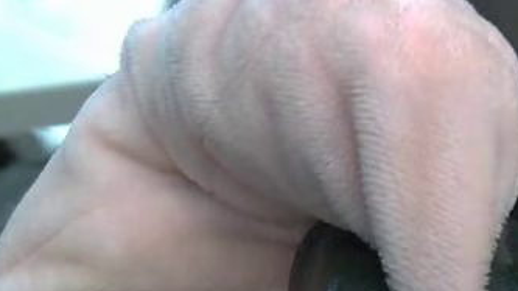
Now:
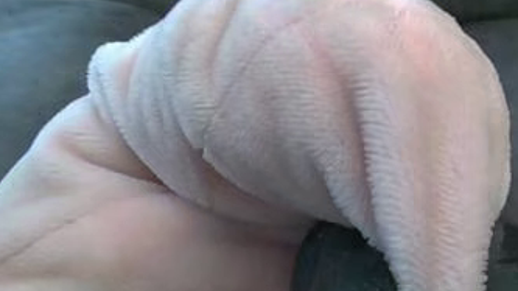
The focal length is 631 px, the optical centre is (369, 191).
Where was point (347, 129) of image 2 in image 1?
moved
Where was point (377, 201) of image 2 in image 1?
moved
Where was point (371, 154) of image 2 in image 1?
moved
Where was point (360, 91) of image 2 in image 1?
moved
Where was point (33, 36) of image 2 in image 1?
out of view
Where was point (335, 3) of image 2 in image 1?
moved
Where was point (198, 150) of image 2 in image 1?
moved
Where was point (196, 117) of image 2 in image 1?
moved
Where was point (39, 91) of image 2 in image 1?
out of view
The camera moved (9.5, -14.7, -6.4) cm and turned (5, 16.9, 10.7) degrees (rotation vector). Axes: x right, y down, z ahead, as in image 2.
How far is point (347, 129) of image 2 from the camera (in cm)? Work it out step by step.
In image 1: it moved, so can't triangulate
Depth ~ 7.4 cm
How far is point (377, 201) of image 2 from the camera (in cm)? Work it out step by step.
In image 1: it moved, so can't triangulate
Depth ~ 7.0 cm
